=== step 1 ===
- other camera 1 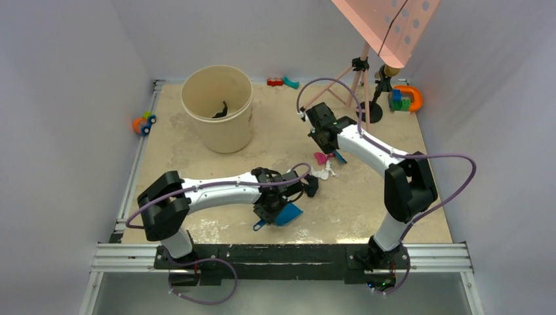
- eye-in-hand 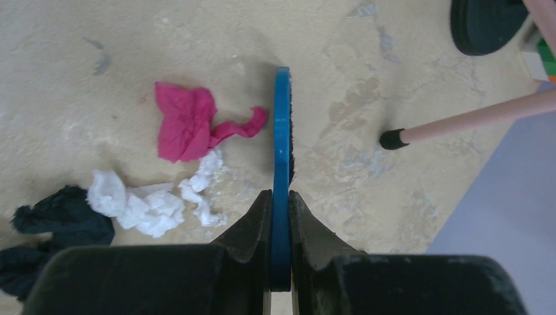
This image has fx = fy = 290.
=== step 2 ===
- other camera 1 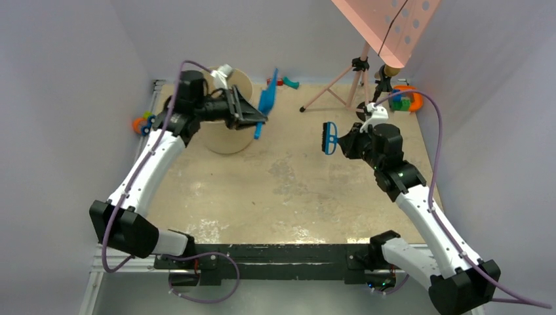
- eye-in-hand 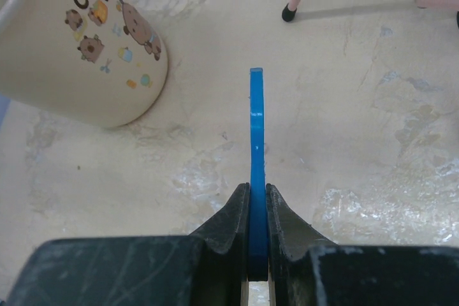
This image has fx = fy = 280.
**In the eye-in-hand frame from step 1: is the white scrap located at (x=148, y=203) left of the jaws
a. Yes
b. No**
a

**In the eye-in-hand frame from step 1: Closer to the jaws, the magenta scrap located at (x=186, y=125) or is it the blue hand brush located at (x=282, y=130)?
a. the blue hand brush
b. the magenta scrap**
a

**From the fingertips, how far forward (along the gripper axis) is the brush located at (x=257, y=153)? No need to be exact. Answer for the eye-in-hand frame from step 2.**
1 inch

